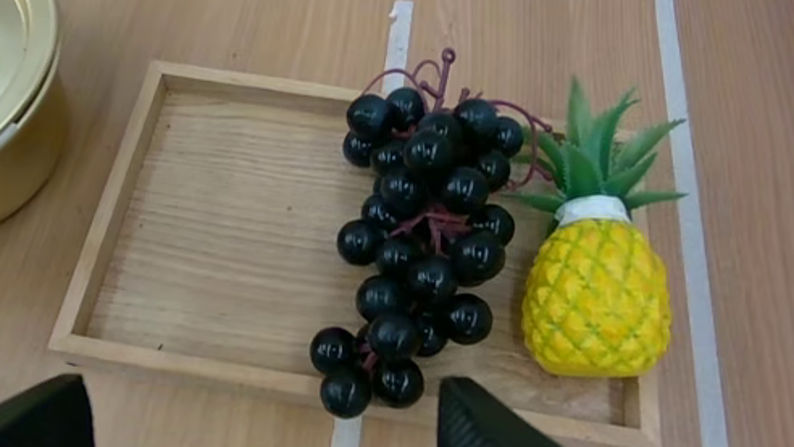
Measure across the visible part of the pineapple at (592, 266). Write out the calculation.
Real size ≈ 11.4 cm
Endpoints: (584, 375), (605, 111)
Size in the image = √((605 − 584)² + (375 − 111)²) = 265 px
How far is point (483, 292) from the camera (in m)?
0.299
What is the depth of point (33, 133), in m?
0.289
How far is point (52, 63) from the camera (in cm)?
27.5
